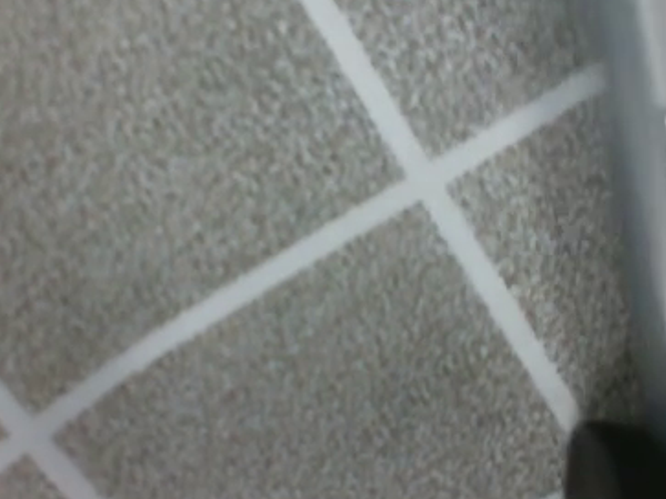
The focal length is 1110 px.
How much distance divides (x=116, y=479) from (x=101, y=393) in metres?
0.011

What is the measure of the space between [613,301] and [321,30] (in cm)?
4.1

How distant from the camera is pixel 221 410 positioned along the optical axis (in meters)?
0.120

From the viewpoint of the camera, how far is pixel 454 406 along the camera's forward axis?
4.75 inches

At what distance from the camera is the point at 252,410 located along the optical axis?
0.120 m

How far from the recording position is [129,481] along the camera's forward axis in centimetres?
12.2

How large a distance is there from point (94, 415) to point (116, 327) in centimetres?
1.1

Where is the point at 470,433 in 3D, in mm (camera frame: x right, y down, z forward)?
(15, 20, 122)

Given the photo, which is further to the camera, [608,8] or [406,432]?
[406,432]

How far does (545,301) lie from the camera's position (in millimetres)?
117

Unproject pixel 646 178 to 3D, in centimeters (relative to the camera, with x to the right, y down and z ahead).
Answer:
(2.8, -0.6, 10.2)

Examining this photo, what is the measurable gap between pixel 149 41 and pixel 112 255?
0.074 ft

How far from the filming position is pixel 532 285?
0.117 meters

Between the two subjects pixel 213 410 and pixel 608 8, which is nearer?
pixel 608 8

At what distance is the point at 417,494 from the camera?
12.4cm

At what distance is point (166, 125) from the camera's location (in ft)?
0.362

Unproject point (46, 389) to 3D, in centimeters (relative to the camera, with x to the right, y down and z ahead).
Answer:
(-3.1, 1.5, 11.9)

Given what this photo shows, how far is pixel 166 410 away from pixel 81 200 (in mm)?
25

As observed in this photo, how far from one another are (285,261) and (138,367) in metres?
0.020

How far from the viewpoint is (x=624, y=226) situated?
109 mm
